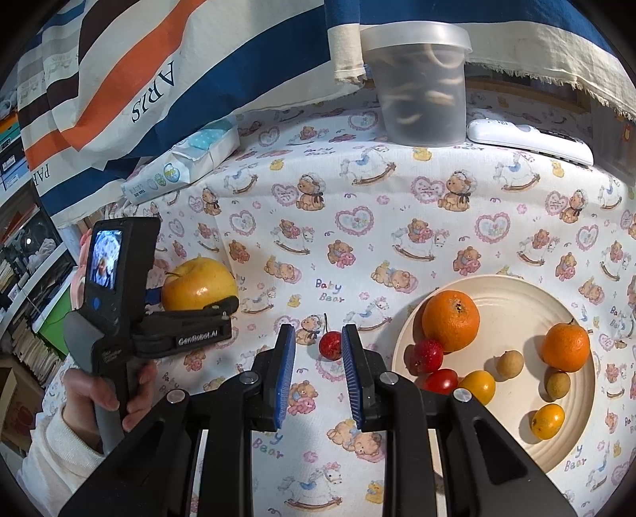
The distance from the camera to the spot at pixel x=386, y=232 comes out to 222 millimetres.
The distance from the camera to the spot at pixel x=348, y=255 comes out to 255 millimetres.
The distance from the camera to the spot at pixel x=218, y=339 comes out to 187 millimetres.
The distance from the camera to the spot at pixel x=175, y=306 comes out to 215 millimetres.
